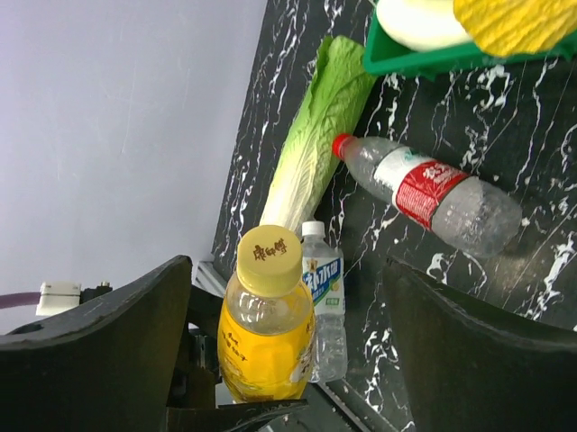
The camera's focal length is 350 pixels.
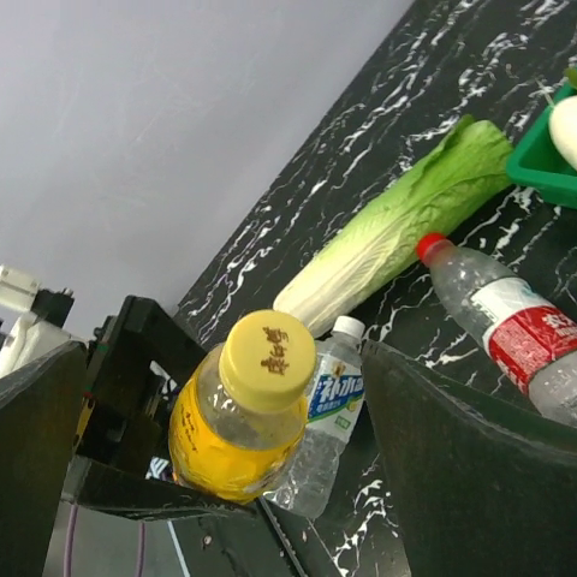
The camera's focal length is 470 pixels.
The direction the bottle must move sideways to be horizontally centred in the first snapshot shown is left.
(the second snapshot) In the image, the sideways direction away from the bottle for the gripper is left.
